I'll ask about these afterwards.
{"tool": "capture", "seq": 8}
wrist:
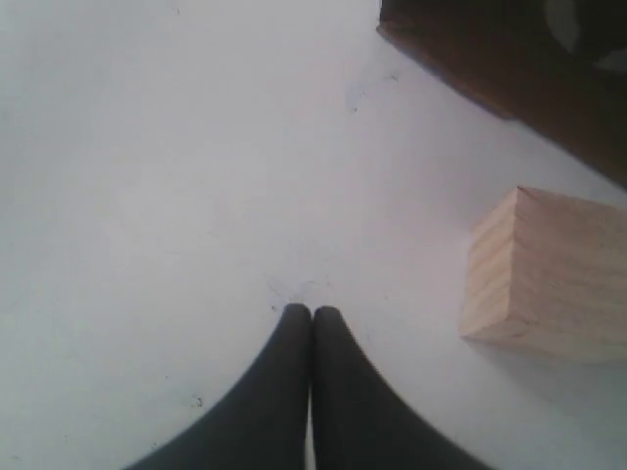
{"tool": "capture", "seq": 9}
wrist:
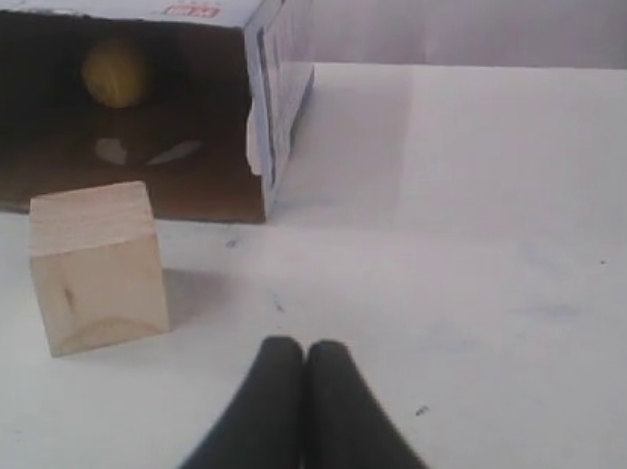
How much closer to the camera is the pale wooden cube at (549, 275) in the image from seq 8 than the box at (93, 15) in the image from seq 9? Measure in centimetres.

23.6 cm

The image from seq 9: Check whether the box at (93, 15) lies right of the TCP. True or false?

false

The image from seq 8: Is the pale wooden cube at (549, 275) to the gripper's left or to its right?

right

